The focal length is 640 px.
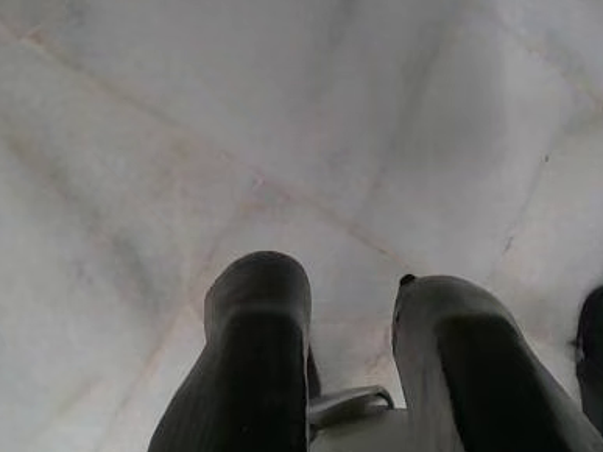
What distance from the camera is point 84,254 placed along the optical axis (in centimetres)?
61.0

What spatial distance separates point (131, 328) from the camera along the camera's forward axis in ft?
2.005

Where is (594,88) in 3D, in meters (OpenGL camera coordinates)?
(0.299, 0.141, -0.639)

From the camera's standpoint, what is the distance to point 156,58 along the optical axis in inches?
24.29

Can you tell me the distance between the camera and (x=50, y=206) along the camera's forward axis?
0.610 metres

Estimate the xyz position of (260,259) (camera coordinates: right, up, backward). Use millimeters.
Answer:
(-7, -6, -103)

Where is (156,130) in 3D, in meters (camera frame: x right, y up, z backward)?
(-0.143, 0.094, -0.616)

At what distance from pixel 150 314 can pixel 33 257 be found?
0.416ft

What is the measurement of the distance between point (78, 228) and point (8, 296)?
9.5 centimetres

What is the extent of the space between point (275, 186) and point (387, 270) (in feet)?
0.456

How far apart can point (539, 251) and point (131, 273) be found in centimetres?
40.7

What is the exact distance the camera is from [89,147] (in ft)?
2.008

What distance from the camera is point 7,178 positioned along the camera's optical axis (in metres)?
0.608

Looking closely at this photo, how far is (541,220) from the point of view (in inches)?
24.91

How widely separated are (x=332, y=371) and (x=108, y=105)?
34.3 cm

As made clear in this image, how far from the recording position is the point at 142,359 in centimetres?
61.1

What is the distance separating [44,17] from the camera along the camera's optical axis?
612 millimetres

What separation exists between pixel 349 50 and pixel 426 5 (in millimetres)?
91
